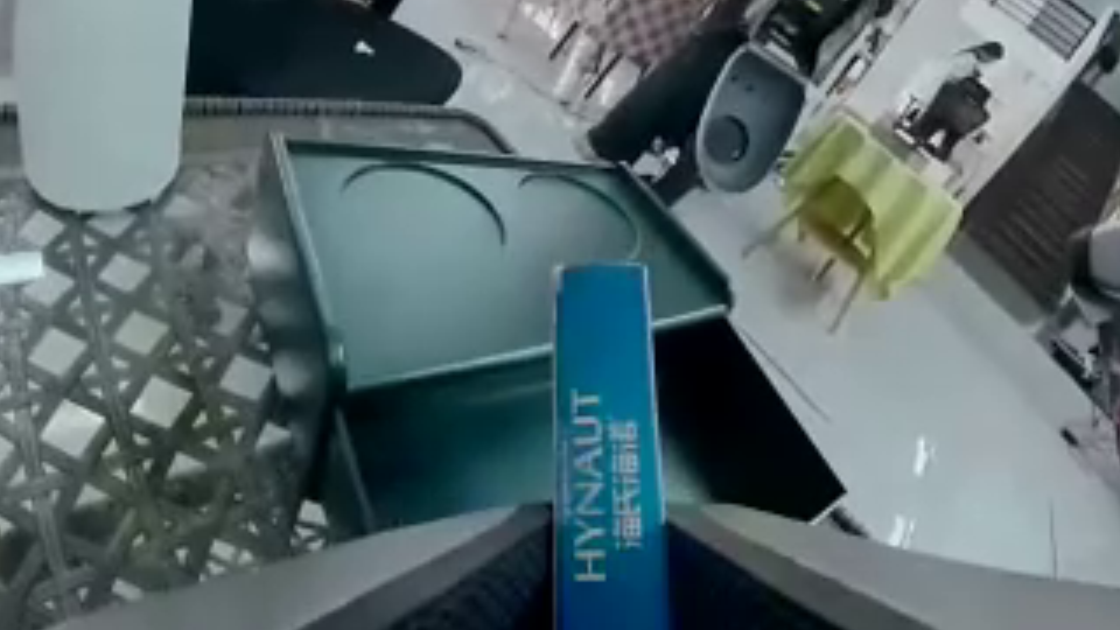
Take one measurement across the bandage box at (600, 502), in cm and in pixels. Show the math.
True size ≈ 2.0 cm
Endpoints: (555, 504), (664, 500)
Apparent size = √((664 − 555)² + (504 − 500)²) = 109 px
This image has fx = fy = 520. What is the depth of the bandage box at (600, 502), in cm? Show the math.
Depth = focal length × true size ÷ apparent size = 520 × 2.0 ÷ 109 = 9.5 cm
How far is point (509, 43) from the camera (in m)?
2.859
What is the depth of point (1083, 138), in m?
4.443
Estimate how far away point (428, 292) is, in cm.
21.8
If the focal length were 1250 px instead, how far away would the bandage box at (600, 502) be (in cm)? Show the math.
Depth = focal length × true size ÷ apparent size = 1250 × 2.0 ÷ 109 = 22.9 cm
